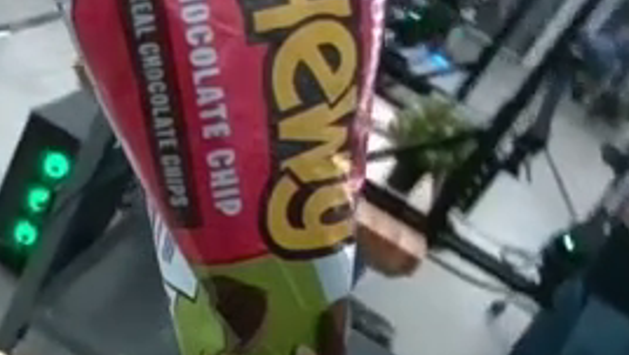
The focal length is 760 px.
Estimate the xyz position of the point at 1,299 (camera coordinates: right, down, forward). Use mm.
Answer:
(-841, 325, 1928)

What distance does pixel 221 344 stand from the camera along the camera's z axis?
2.89 inches

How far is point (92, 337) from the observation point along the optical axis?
5.541ft

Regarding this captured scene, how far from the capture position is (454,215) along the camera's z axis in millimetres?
1652

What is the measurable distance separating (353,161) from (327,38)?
1.2cm

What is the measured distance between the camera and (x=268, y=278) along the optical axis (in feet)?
0.236

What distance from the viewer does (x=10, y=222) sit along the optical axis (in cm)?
199.4

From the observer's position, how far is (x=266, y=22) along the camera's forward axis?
0.216ft

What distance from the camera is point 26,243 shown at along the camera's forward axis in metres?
2.000

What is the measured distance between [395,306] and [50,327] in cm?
147.9

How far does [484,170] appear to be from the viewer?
1.588 m

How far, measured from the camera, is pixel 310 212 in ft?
0.234

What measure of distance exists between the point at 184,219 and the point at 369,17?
24 mm

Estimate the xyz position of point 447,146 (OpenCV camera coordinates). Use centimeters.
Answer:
(26.0, -5.9, 160.3)

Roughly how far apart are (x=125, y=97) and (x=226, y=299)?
21 millimetres

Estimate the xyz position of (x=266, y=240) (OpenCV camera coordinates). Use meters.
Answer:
(-0.005, 0.006, 0.071)
